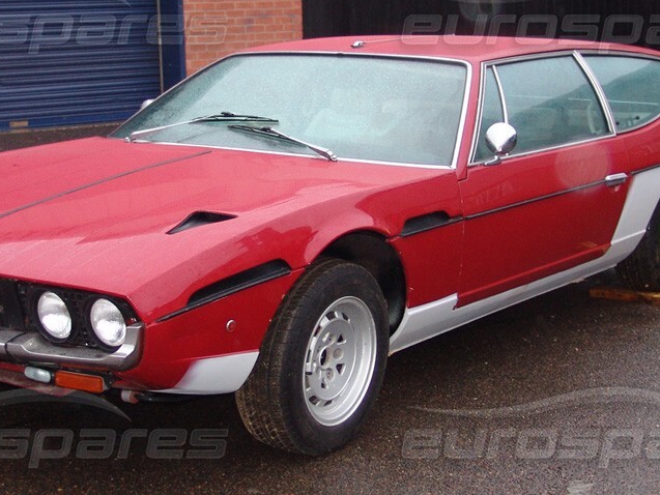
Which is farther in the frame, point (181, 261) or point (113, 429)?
point (113, 429)

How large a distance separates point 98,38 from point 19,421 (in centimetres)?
845

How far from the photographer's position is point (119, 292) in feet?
11.7

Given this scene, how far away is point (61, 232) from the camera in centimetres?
395

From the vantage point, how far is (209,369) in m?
3.78

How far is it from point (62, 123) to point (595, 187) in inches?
313

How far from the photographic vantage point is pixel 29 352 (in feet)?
12.1

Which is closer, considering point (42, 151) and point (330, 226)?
point (330, 226)

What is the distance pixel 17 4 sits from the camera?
38.8 feet

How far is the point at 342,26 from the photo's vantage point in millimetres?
13780

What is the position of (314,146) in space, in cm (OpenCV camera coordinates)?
(-6, -39, 477)

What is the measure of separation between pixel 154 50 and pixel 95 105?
896mm

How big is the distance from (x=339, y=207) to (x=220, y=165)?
2.13ft

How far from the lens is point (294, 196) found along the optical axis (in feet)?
13.7

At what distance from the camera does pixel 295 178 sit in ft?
14.5

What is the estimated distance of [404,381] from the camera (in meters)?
5.05

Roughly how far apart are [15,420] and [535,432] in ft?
6.34

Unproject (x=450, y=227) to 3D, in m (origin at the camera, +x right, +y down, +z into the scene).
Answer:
(0.45, -0.08, 4.66)

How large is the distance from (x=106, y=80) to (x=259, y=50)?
24.0 ft

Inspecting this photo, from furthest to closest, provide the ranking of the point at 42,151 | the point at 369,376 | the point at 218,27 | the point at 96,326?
the point at 218,27 > the point at 42,151 > the point at 369,376 > the point at 96,326

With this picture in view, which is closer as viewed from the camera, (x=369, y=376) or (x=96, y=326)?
(x=96, y=326)

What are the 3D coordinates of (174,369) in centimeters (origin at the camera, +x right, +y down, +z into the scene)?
(-46, 36, 369)

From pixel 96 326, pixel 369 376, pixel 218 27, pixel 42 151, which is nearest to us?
pixel 96 326
